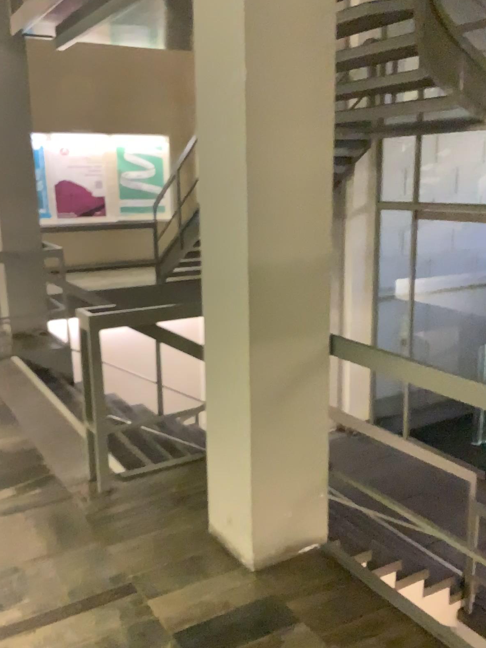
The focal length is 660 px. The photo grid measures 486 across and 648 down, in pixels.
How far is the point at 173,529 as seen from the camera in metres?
2.89

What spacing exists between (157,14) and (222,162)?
238cm

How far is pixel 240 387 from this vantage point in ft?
8.19

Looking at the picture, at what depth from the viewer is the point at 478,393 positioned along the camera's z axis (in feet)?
6.82

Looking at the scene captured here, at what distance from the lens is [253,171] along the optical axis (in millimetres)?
2280

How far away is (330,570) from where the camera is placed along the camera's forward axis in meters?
2.56

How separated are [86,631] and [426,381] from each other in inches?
56.5

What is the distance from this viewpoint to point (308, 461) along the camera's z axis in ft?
8.70

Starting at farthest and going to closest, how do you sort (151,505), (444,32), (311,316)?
(444,32) > (151,505) > (311,316)

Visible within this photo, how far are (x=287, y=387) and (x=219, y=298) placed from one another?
433mm

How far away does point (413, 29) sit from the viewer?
13.4ft

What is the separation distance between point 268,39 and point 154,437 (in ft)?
7.96

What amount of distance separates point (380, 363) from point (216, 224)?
81 cm

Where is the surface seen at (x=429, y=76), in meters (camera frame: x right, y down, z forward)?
(1.23, -1.64, 4.34)

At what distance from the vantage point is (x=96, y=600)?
2412 mm

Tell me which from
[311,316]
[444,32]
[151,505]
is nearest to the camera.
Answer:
[311,316]

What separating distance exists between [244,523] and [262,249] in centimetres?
110

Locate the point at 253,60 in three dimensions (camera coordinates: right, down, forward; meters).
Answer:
(0.03, -0.88, 2.21)

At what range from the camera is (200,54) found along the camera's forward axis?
2414mm

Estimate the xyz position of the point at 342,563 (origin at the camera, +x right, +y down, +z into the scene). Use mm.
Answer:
(394, 946, 2595)

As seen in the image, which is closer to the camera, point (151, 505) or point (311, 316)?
point (311, 316)
